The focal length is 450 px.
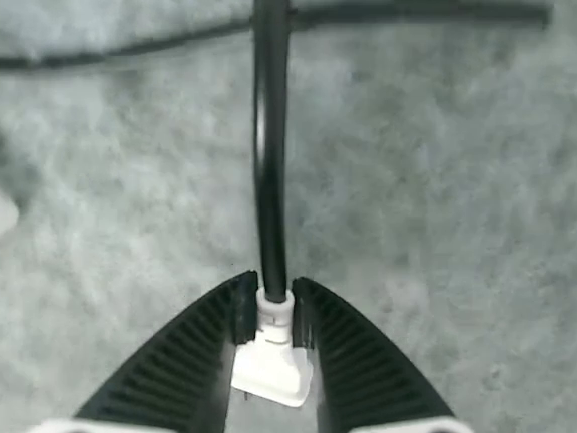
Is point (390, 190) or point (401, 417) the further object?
point (390, 190)

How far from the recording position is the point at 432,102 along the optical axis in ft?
0.343

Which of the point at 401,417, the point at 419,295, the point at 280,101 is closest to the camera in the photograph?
the point at 401,417

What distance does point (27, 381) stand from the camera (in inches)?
5.96

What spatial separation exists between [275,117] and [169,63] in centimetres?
2.8

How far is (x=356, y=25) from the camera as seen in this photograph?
99mm

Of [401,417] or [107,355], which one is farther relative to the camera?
[107,355]

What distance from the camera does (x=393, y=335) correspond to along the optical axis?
134 millimetres

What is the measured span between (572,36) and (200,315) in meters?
0.104

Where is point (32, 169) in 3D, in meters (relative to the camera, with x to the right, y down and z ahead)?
(-0.065, -0.012, 0.118)

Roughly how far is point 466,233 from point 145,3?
9.5 cm

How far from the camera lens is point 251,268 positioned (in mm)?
127

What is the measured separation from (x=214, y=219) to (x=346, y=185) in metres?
0.036

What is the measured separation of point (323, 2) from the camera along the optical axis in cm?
9.7

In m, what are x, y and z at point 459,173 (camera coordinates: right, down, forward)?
(0.043, -0.011, 0.112)

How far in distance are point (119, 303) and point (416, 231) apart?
3.45 inches

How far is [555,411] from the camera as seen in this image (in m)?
0.145

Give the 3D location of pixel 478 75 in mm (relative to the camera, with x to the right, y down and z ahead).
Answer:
(43, -32, 102)

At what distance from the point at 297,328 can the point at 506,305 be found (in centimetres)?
6.1

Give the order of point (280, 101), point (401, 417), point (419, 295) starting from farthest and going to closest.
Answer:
point (419, 295) → point (280, 101) → point (401, 417)

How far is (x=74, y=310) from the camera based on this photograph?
0.451 ft

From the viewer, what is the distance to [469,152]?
0.109m

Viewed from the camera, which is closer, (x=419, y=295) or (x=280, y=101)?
(x=280, y=101)
